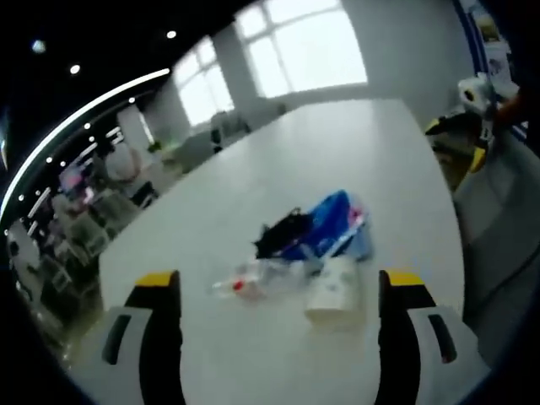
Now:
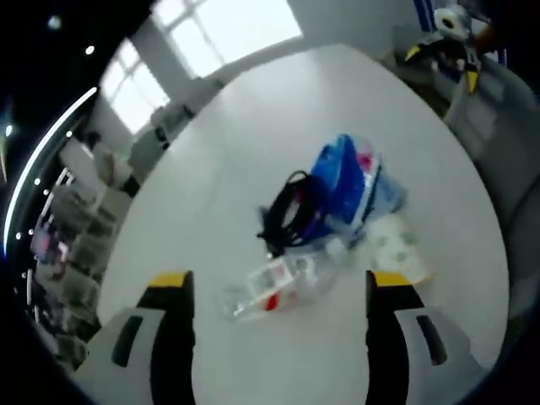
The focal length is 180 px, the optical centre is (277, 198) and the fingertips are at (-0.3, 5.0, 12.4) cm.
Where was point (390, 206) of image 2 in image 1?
[357, 255]
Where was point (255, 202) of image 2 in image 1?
[264, 219]
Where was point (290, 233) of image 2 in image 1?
[273, 247]
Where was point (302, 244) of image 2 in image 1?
[278, 257]
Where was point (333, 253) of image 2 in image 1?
[294, 271]
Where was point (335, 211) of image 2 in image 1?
[310, 243]
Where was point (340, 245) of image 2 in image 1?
[300, 268]
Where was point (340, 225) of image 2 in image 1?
[311, 255]
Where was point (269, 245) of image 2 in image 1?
[256, 250]
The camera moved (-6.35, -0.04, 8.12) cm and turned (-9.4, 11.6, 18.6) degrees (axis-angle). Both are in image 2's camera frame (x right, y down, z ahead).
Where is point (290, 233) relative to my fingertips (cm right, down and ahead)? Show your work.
Match in image 1: (273, 247)
Lens distortion: small
Without the rotation = (273, 247) rotated by (9.4, -11.6, -18.6) degrees = (248, 222)
Parallax in x = 248 - 290 = -42 px
Pixels from centre = 248 - 277 = -29 px
Depth = (focal length * move right - pixels from centre * move ahead) / parallax = (180 * (-6.35) - (-29) * 8.12) / (-42) = (-1143 - (-235.48)) / (-42) = -907.52 / (-42) = 21.6 cm
Right of the camera = (x - centre x) * depth / focal length = (290 - 277) * 21.6 / 180 = 1.6 cm
Down from the camera = (y - centre y) * depth / focal length = (233 - 198) * 21.6 / 180 = 4.2 cm
From the fingertips = (right, down, depth) - fingertips = (1.6, 4.2, 21.6) - (-0.3, 5.0, 12.4) = (1.9, -0.8, 9.2) cm
Is that point where the fingertips would close? no
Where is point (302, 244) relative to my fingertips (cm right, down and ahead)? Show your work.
Match in image 1: (278, 257)
Lens distortion: small
Without the rotation = (278, 257) rotated by (9.4, -11.6, -18.6) degrees = (256, 229)
Parallax in x = 256 - 302 = -46 px
Pixels from centre = 256 - 277 = -21 px
Depth = (focal length * move right - pixels from centre * move ahead) / parallax = (180 * (-6.35) - (-21) * 8.12) / (-46) = (-1143 - (-170.52)) / (-46) = -972.48 / (-46) = 21.1 cm
Right of the camera ~ 3.0 cm
Down from the camera ~ 5.6 cm
From the fingertips = (right, down, depth) - fingertips = (3.0, 5.6, 21.1) - (-0.3, 5.0, 12.4) = (3.3, 0.6, 8.7) cm
Is that point where the fingertips would close? no
